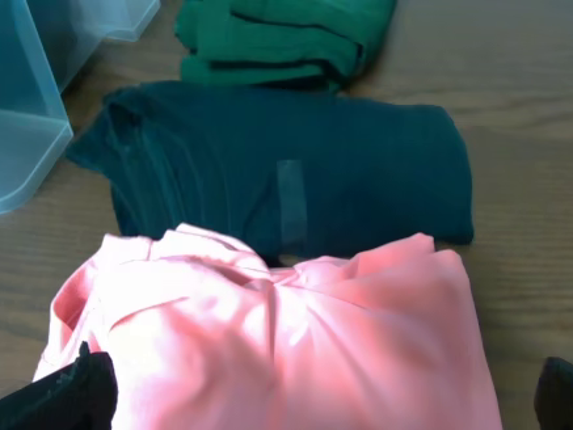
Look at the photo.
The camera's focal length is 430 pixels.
Operator: What is the depth of the green cloth near [260, 41] relative to the pink garment near [304, 367], as seen from the camera: farther or closer?
Robot: Farther
Operator: Left or right: which lateral move takes the gripper away from the green cloth near [260, 41]?
Robot: Right
Operator: The green cloth near [260, 41] is the goal: which vertical direction on screen gets the pink garment near [304, 367] there?
Robot: Up
